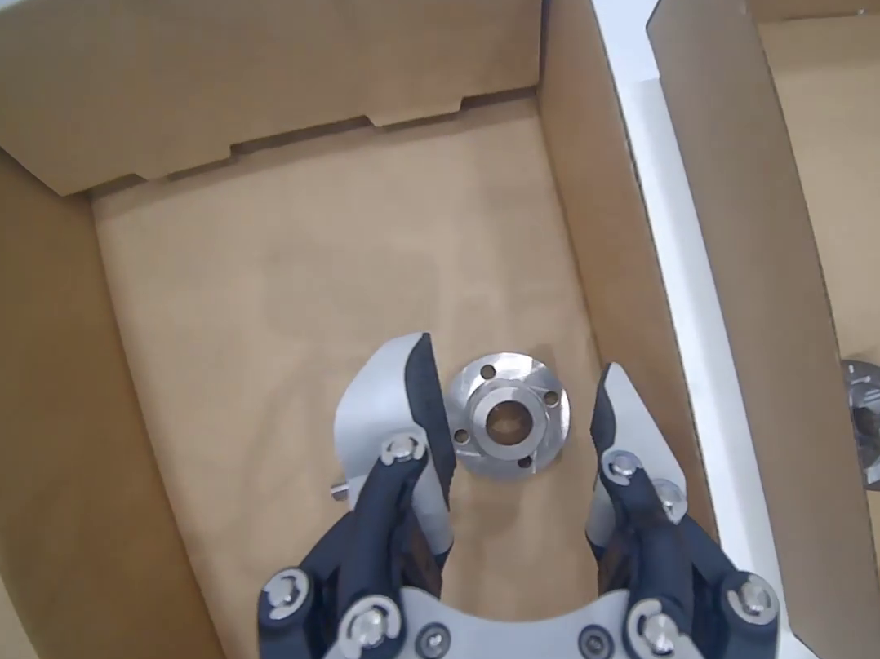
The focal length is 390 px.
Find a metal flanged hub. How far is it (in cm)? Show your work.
Location: (507, 404)
Edges: (496, 353), (523, 478)
Size in the image = √((523 - 496)² + (478 - 353)²) = 128 px
Actual size ≈ 5.3 cm
Depth = focal length · actual size / size in the image = 390 · 5.3 / 128 = 16.1 cm
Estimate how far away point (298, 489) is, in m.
0.17
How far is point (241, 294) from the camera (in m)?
0.16
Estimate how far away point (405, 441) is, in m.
0.10
